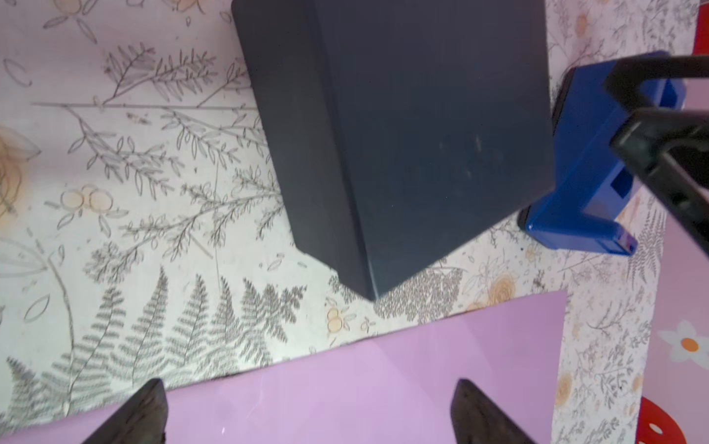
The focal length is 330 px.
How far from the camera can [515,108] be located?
0.550ft

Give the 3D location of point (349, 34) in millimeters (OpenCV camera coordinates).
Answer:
(-2, -59, 110)

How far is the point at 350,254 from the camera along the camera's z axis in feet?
0.45

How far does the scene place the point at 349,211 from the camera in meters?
0.12

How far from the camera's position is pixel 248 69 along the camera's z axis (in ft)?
0.54

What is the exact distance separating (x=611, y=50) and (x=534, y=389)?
1.126ft

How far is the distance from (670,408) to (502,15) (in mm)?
720

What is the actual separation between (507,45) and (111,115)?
18.0 cm

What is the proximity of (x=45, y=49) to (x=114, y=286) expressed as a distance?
99 millimetres

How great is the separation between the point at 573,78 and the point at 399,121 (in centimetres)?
28.4

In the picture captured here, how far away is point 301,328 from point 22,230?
147mm

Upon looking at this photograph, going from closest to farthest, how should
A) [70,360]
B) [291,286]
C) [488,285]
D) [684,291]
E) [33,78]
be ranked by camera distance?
[33,78] < [70,360] < [291,286] < [488,285] < [684,291]

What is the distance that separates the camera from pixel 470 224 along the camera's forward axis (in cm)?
16.2

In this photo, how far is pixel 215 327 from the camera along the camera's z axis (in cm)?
17.5

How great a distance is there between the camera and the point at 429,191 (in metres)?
0.14

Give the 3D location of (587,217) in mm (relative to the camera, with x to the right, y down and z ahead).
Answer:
(181, -4, 289)

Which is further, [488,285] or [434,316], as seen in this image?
[488,285]

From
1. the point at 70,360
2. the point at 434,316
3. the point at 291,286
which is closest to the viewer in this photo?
the point at 70,360

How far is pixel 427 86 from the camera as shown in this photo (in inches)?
5.24

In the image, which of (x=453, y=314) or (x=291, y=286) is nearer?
(x=291, y=286)

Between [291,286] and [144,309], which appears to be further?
[291,286]

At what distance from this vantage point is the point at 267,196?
0.594 feet

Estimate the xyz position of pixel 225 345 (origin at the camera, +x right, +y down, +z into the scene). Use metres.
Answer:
(-0.073, 0.064, 0.180)
